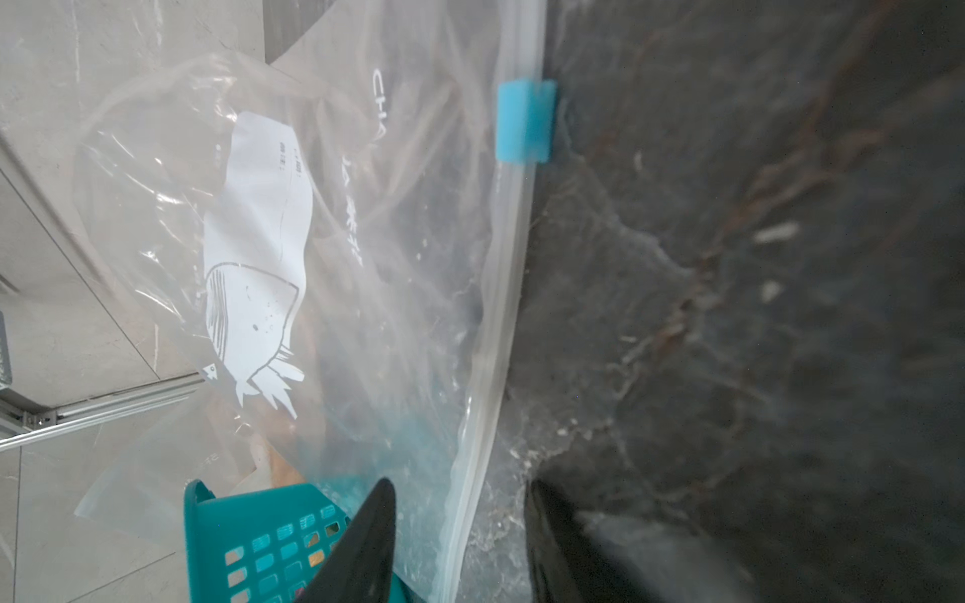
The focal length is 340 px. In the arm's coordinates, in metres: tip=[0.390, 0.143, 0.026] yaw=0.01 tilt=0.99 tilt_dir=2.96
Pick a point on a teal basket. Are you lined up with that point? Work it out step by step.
Teal basket: at (259, 538)
Spot straight below the gripper: (504, 473)
Gap right in the image ≈ -0.135 m
Gap up in the image ≈ -0.113 m
Image right, in the arm's axes = (cos(yaw), sin(yaw)) = (cos(0.01), sin(0.01)) = (1.000, 0.010)
Image up, in the arm's axes = (-sin(yaw), cos(yaw)) = (-0.010, 1.000)
Move = gap right × image right + gap up × image up = -0.135 × (1.000, 0.010) + (-0.113) × (-0.010, 1.000) = (-0.134, -0.114) m
Goal = tip + move = (0.390, 0.143) + (-0.134, -0.114) = (0.256, 0.029) m
Distance to move = √((-0.134)² + (-0.114)²) = 0.176 m
Lined up (within 0.02 m)? 0.176 ≥ 0.02, so no
